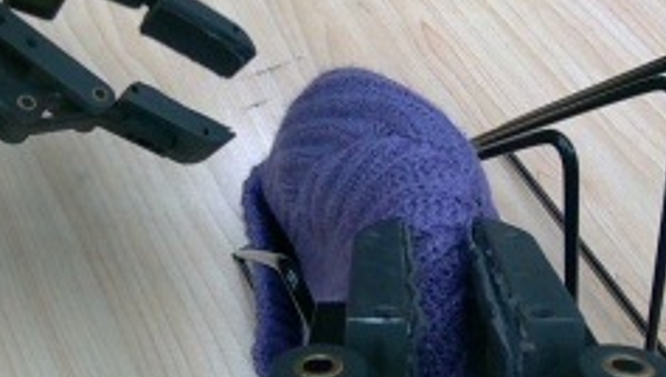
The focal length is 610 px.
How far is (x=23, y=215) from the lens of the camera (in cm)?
32.5

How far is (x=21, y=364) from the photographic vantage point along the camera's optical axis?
0.936 ft

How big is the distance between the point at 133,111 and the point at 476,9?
0.837ft

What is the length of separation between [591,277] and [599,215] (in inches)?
1.45

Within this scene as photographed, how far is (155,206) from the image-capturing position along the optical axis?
32.5 centimetres

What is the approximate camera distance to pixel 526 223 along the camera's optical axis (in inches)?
12.31

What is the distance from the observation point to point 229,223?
318 mm

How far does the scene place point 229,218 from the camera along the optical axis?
320 mm

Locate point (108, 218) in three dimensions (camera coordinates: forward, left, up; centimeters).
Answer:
(32.3, 11.4, -1.6)

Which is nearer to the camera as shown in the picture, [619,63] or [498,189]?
[498,189]

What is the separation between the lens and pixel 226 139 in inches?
8.75

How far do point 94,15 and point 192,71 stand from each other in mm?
78

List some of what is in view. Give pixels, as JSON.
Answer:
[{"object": "hat", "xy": [355, 161]}]

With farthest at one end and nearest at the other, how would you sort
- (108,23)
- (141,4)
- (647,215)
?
(108,23) > (647,215) > (141,4)

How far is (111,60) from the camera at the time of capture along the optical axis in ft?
1.24

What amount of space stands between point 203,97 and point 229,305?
0.13 meters

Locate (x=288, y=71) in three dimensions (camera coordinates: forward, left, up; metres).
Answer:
(0.367, 0.025, 0.068)

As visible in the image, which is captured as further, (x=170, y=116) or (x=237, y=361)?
(x=237, y=361)
